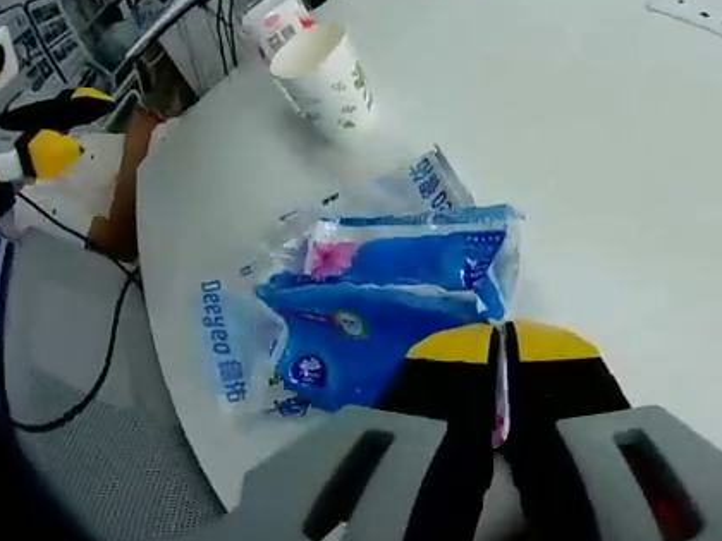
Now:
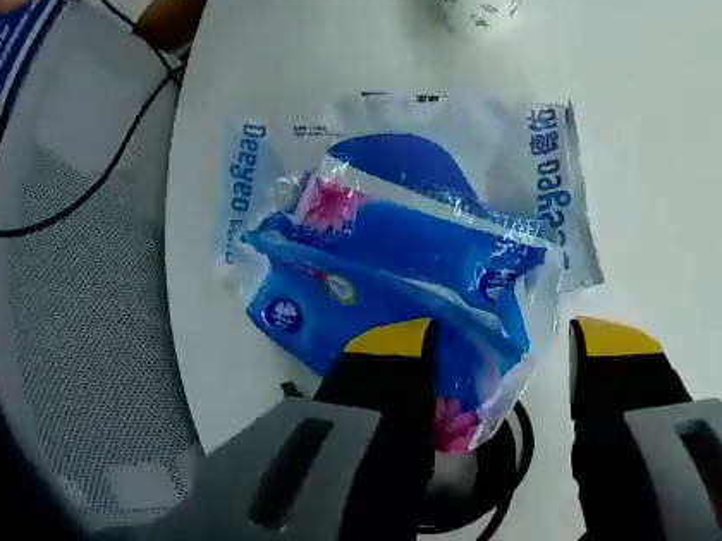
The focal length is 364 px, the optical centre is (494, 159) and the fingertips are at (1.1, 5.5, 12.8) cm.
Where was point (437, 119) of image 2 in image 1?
[345, 208]
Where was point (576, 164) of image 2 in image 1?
[459, 185]
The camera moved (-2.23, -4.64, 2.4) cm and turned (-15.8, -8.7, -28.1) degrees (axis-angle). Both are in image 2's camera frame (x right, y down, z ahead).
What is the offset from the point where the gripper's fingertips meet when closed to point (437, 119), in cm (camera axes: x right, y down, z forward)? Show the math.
In image 1: (345, 208)
Lens distortion: small
Without the rotation = (345, 208) rotated by (15.8, 8.7, 28.1) degrees = (420, 49)
Parallax in y = 49 - 119 = -70 px
Pixels from centre = 49 - 159 = -110 px
Depth = (focal length * move down - pixels from centre * move ahead) / parallax = (364 * (-4.64) - (-110) * 2.4) / (-70) = (-1688.96 - (-264)) / (-70) = -1424.96 / (-70) = 20.4 cm
Right of the camera = (x - centre x) * depth / focal length = (437 - 494) * 20.4 / 364 = -3.2 cm
Down from the camera = (y - centre y) * depth / focal length = (119 - 159) * 20.4 / 364 = -2.2 cm
Offset = (right, down, depth) - fingertips = (-3.2, -2.2, 20.4) - (1.1, 5.5, 12.8) = (-4.3, -7.7, 7.6) cm
Between the fingers? no
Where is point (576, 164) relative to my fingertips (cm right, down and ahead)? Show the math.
In image 1: (459, 185)
Lens distortion: small
Without the rotation = (459, 185) rotated by (15.8, 8.7, 28.1) degrees = (529, 81)
Parallax in y = 81 - 164 = -83 px
Pixels from centre = 81 - 159 = -78 px
Depth = (focal length * move down - pixels from centre * move ahead) / parallax = (364 * (-4.64) - (-78) * 2.4) / (-83) = (-1688.96 - (-187.2)) / (-83) = -1501.76 / (-83) = 18.1 cm
Right of the camera = (x - centre x) * depth / focal length = (576 - 494) * 18.1 / 364 = 4.1 cm
Down from the camera = (y - centre y) * depth / focal length = (164 - 159) * 18.1 / 364 = 0.2 cm
Offset = (right, down, depth) - fingertips = (4.1, 0.2, 18.1) - (1.1, 5.5, 12.8) = (3.0, -5.3, 5.3) cm
Between the fingers? no
